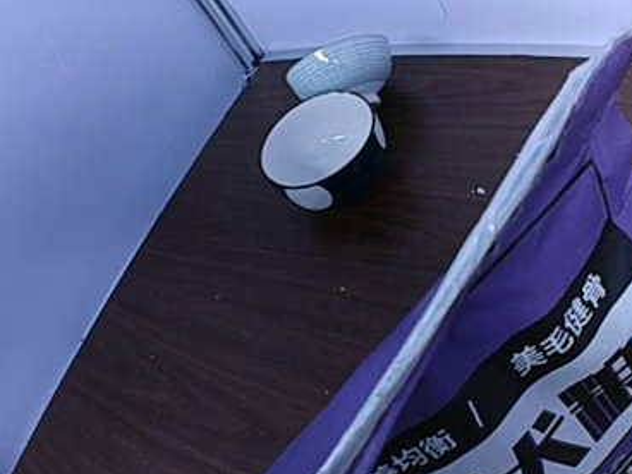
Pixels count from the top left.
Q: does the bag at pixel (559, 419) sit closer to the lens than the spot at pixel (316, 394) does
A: yep
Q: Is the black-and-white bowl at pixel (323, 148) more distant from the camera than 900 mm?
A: nope
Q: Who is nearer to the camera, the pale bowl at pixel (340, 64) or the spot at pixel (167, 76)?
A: pale bowl at pixel (340, 64)
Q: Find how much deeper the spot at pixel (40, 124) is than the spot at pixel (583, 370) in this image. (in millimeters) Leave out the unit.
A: 452
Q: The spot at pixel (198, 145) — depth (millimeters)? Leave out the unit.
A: 751
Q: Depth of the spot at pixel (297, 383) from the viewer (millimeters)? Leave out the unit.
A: 449
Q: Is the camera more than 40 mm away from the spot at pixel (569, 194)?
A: yep
